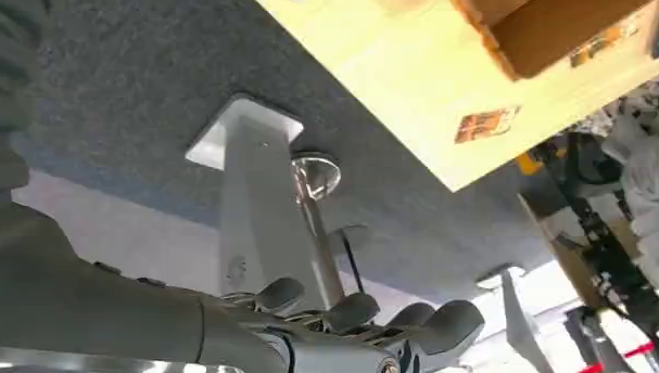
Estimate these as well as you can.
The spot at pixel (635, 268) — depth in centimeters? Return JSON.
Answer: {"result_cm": 174}
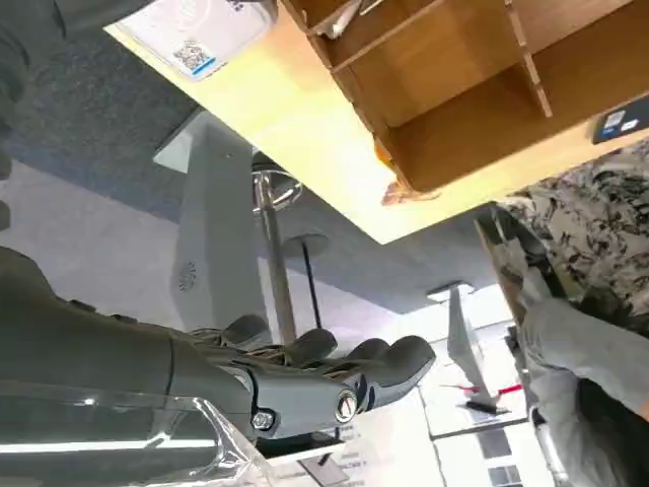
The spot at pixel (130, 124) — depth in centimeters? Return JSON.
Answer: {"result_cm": 132}
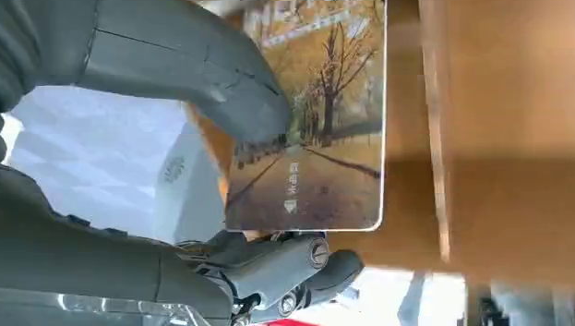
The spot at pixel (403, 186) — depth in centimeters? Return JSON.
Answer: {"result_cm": 22}
